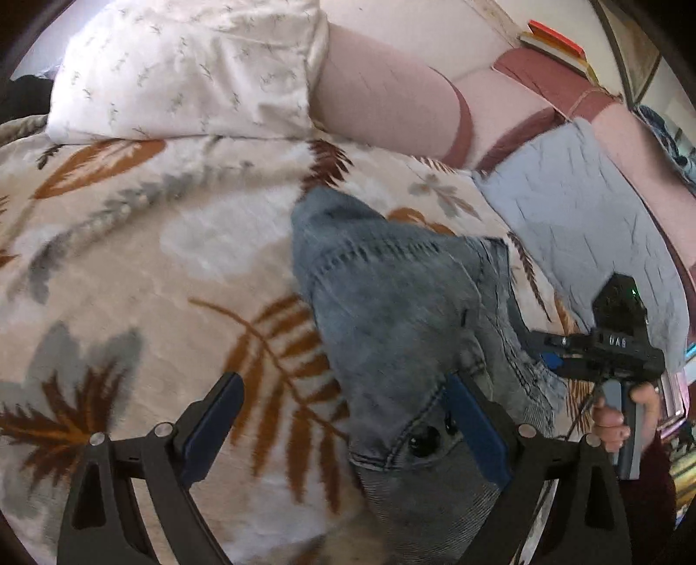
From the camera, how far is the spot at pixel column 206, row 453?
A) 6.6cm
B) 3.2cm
A
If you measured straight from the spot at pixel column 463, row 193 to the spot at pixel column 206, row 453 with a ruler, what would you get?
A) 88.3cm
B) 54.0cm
B
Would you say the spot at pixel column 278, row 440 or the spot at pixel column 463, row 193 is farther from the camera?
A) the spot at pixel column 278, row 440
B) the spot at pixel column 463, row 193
B
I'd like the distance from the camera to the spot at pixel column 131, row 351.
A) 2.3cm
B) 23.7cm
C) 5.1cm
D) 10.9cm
D
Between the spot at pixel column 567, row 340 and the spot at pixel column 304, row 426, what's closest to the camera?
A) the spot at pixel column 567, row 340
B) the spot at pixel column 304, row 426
B
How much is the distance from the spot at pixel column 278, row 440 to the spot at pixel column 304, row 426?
1.7cm
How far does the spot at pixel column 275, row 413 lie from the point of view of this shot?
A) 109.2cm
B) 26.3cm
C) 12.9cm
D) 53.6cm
C
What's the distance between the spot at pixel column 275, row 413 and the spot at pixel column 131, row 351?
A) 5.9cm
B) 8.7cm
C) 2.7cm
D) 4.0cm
B
